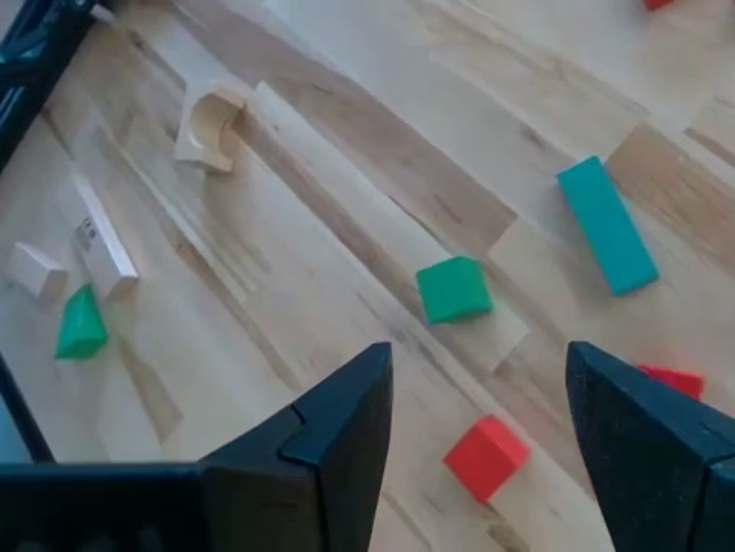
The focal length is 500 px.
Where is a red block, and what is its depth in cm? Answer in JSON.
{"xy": [484, 459], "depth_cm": 25.6}
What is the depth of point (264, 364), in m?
0.349
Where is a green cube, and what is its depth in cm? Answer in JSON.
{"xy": [454, 292], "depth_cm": 27.2}
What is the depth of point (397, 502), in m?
0.301
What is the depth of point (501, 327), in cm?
29.0
